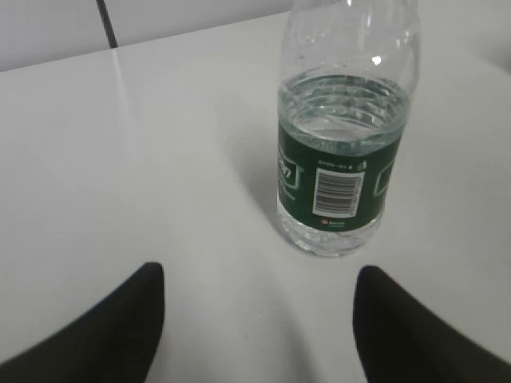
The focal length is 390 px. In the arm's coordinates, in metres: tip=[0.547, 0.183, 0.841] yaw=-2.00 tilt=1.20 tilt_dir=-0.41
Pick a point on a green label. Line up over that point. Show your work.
Green label: pixel (334, 193)
Going straight down, the gripper lands at: (271, 381)
Offset right in the picture ~ 0.032 m
Offset up in the picture ~ 0.060 m
Picture right, in the arm's axes = (cos(yaw), sin(yaw)) = (cos(-2.00), sin(-2.00)) = (-0.416, -0.909)
Picture up, in the arm's axes = (-sin(yaw), cos(yaw)) = (0.909, -0.416)
Move = offset right * picture right + offset up * picture up = 0.032 * (-0.416, -0.909) + 0.060 * (0.909, -0.416) = (0.041, -0.054) m
Goal = tip + move = (0.547, 0.183) + (0.041, -0.054) = (0.588, 0.129) m
Length of the move = sqrt(0.041**2 + (-0.054)**2) = 0.068 m
Already lined up (within 0.02 m)? 0.068 >= 0.02, so no
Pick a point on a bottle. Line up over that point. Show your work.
Bottle: pixel (352, 51)
Going straight down, the gripper lands at: (271, 381)
Offset right in the picture ~ 0.091 m
Offset up in the picture ~ 0.322 m
Picture right, in the arm's axes = (cos(yaw), sin(yaw)) = (cos(-2.00), sin(-2.00)) = (-0.416, -0.909)
Picture up, in the arm's axes = (-sin(yaw), cos(yaw)) = (0.909, -0.416)
Move = offset right * picture right + offset up * picture up = 0.091 * (-0.416, -0.909) + 0.322 * (0.909, -0.416) = (0.255, -0.217) m
Goal = tip + move = (0.547, 0.183) + (0.255, -0.217) = (0.802, -0.034) m
Length of the move = sqrt(0.255**2 + (-0.217)**2) = 0.335 m
Already lined up (within 0.02 m)? 0.335 >= 0.02, so no
